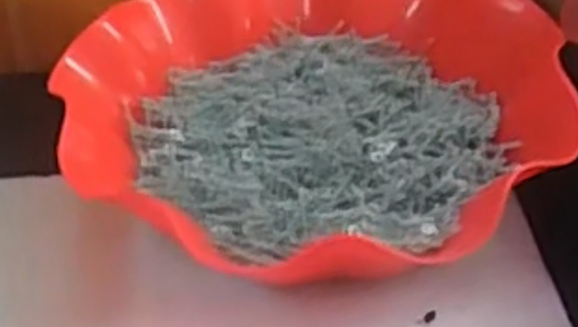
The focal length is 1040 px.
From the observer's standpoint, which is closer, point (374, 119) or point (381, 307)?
point (381, 307)

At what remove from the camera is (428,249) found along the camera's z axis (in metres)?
0.406

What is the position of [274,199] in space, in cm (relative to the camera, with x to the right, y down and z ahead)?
(-0.6, 1.6, 44.9)

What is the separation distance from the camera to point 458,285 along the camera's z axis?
451 mm

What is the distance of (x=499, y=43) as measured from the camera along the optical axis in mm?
508

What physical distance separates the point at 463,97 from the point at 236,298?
0.149 metres

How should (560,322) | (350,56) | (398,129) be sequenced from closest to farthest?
(560,322) → (398,129) → (350,56)

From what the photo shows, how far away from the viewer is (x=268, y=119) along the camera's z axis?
490 mm

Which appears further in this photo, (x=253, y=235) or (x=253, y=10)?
(x=253, y=10)

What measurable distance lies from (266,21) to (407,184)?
0.150m

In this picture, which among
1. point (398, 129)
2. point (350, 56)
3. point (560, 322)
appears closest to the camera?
point (560, 322)

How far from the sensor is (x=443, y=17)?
52.9cm

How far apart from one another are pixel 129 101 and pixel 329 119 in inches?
3.83

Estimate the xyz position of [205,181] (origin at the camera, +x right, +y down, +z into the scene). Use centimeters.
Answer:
(-3.7, 0.8, 45.7)

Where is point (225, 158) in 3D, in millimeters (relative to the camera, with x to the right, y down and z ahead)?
(-28, -2, 469)

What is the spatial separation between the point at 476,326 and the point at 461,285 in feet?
0.086

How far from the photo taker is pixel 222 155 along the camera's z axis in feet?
1.546

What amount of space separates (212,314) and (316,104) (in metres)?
0.118

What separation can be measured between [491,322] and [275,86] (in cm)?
15.9

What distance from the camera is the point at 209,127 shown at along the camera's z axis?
1.598ft

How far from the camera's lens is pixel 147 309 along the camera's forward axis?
44.2cm

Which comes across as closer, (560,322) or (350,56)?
(560,322)

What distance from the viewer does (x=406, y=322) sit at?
0.431 m
